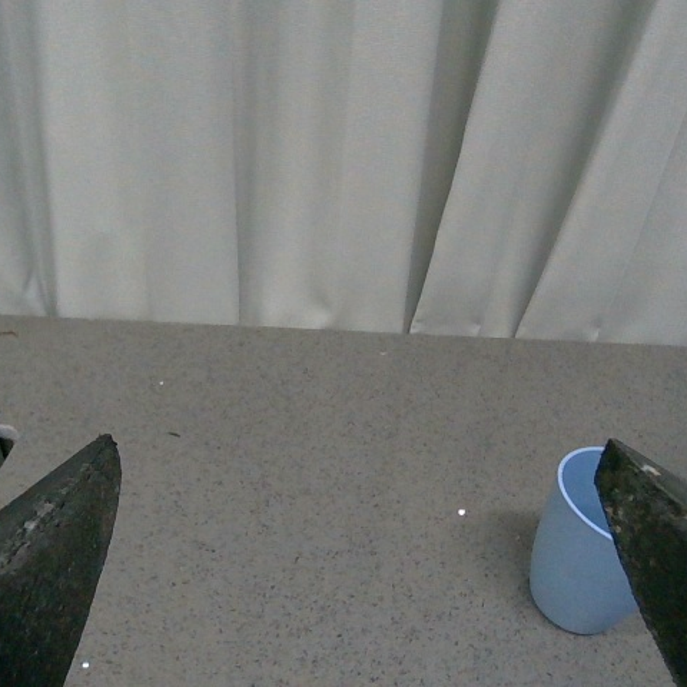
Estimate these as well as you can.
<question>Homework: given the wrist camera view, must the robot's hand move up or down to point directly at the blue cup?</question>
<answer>Down</answer>
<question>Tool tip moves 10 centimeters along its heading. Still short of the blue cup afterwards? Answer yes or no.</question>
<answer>Yes</answer>
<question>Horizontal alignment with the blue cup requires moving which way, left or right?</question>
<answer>Right</answer>
